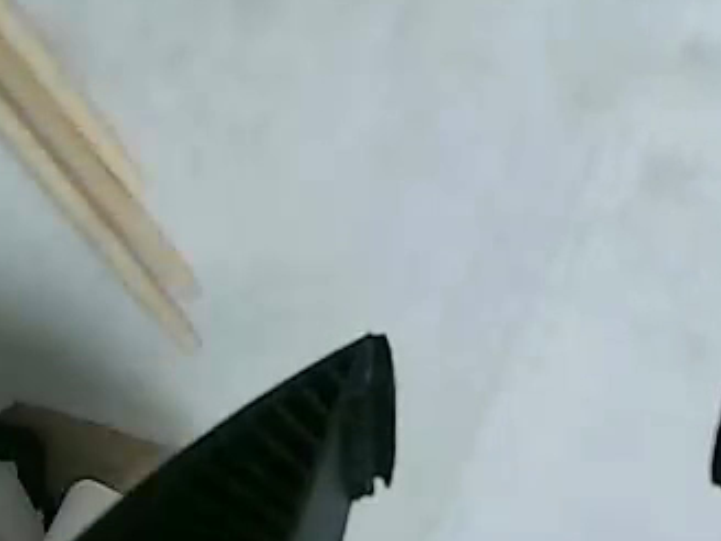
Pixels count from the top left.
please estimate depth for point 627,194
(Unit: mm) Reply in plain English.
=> Point 627,194 lies at roughly 203 millimetres from the camera.
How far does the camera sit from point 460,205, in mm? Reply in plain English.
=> The distance from the camera to point 460,205 is 207 millimetres.
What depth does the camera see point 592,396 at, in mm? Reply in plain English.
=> The camera sees point 592,396 at a depth of 224 millimetres.
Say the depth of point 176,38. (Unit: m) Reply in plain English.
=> Looking through the camera, point 176,38 is about 0.20 metres away.
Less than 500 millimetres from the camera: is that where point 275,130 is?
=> Yep.
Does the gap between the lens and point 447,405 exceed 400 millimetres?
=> Nope.
